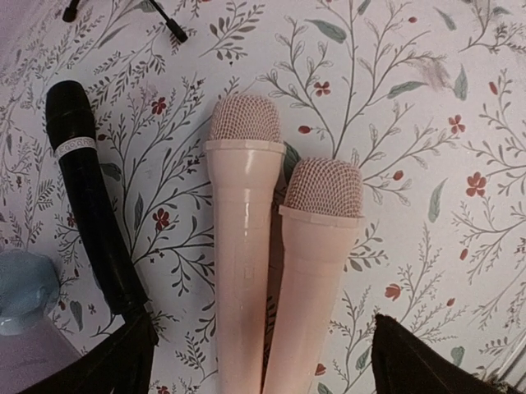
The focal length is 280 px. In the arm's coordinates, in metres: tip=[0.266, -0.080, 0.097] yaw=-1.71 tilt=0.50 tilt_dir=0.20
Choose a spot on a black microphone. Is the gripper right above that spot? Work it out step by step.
Black microphone: pixel (70, 119)
Spot straight below the gripper: (280, 286)
Gap right in the picture: about -0.166 m
Gap up in the picture: about 0.113 m
Picture right, in the arm's axes = (cos(yaw), sin(yaw)) = (cos(-1.71), sin(-1.71)) = (-0.139, -0.990)
Picture up, in the arm's axes = (-sin(yaw), cos(yaw)) = (0.990, -0.139)
Move = gap right * picture right + gap up * picture up = -0.166 * (-0.139, -0.990) + 0.113 * (0.990, -0.139) = (0.135, 0.149) m
Target = tip + move = (0.266, -0.080) + (0.135, 0.149) = (0.401, 0.069) m
Distance to move = sqrt(0.135^2 + 0.149^2) = 0.201 m
Lined up (within 0.02 m)? 0.201 >= 0.02, so no
